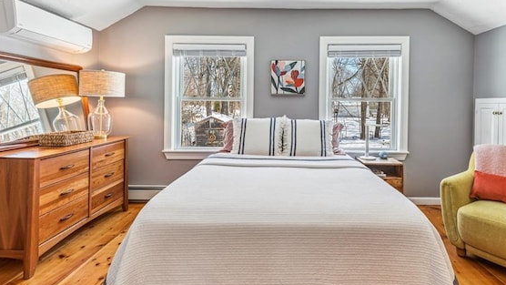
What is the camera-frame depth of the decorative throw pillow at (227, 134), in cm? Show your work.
Edge pixels: (229, 120), (225, 152)
Real span across the line of sight ≈ 32.7 cm
Span in pixels = √((229 − 225)² + (152 − 120)²) = 32 px
Focal length ≈ 290 px
Depth = focal length × real span / span in pixels = 290 × 32.7 / 32 = 296.3 cm
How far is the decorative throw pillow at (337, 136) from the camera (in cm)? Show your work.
Edge pixels: (338, 121), (336, 154)
Real span across the line of sight ≈ 32.9 cm
Span in pixels = √((338 − 336)² + (154 − 121)²) = 33 px
Depth = focal length × real span / span in pixels = 290 × 32.9 / 33 = 289.1 cm
